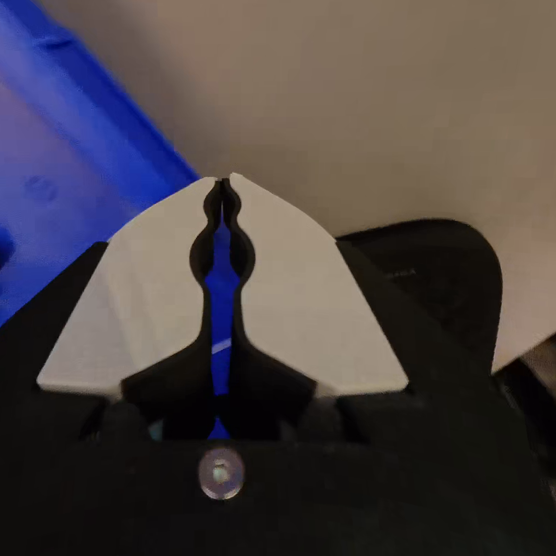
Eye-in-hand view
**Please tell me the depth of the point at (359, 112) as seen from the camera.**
16.4 cm.

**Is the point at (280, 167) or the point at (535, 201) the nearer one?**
The point at (280, 167).

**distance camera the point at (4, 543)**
4.5 cm.

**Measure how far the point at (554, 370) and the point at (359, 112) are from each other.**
185.0 cm.

